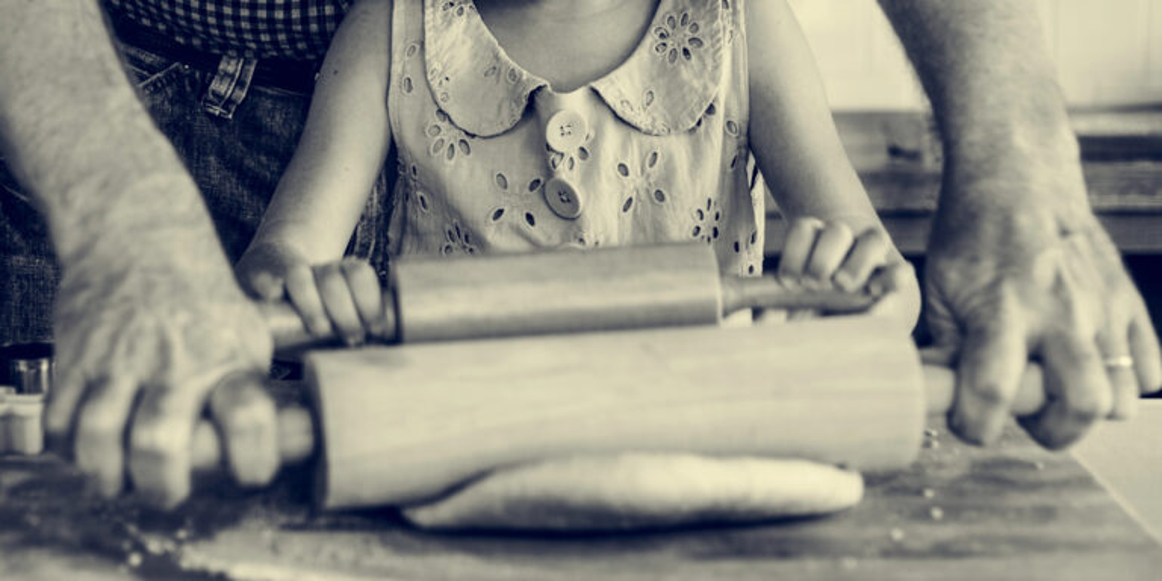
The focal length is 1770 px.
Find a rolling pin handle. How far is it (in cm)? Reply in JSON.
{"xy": [789, 297], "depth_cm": 95.2}
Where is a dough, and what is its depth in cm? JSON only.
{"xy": [640, 495], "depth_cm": 84.0}
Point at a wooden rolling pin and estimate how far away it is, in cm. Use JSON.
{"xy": [612, 401], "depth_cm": 86.5}
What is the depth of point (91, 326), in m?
0.886
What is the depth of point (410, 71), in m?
1.352
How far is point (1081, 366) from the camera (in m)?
0.919
